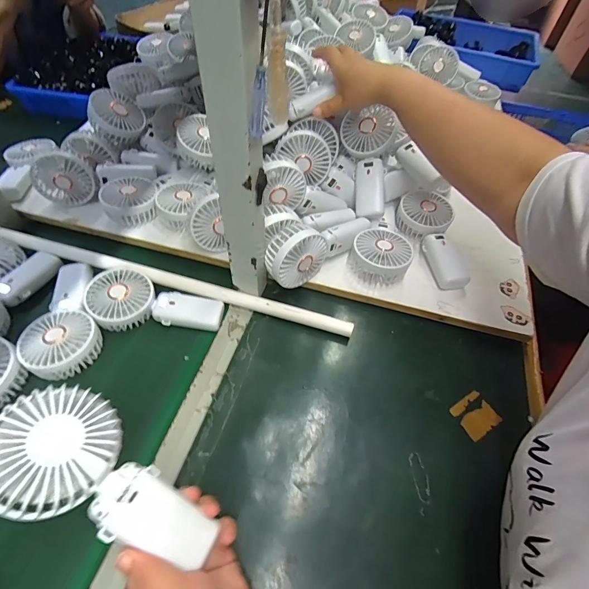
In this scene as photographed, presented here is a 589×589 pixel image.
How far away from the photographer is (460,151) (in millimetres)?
406

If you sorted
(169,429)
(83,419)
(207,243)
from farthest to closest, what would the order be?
(207,243) > (169,429) > (83,419)

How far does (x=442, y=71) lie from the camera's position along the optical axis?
0.79 meters

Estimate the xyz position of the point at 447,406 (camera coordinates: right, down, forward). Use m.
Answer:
(0.194, 0.142, 0.440)

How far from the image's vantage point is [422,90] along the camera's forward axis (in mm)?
410

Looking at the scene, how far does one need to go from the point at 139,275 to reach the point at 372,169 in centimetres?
38.5

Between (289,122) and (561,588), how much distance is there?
1.905 feet

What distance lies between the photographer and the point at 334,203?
55.8 cm

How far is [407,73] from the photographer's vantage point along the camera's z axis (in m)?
0.42

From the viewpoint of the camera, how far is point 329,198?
0.55 meters

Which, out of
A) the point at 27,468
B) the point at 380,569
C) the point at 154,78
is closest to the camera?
the point at 27,468

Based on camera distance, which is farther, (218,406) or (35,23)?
(35,23)

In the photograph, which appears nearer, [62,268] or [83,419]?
[83,419]

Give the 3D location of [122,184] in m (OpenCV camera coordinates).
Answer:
(-0.279, -0.179, 0.564)

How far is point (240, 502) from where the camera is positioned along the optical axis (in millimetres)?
361

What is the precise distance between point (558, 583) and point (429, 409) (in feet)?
0.78

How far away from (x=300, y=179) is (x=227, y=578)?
0.45m

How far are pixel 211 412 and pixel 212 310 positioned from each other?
14.2 cm

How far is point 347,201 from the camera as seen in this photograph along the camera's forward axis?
1.871 ft

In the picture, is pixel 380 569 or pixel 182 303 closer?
pixel 380 569

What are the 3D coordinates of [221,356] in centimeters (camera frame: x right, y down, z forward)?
(-9.9, 8.3, 46.9)

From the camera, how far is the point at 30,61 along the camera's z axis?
0.96 meters

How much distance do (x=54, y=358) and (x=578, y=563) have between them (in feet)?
1.65
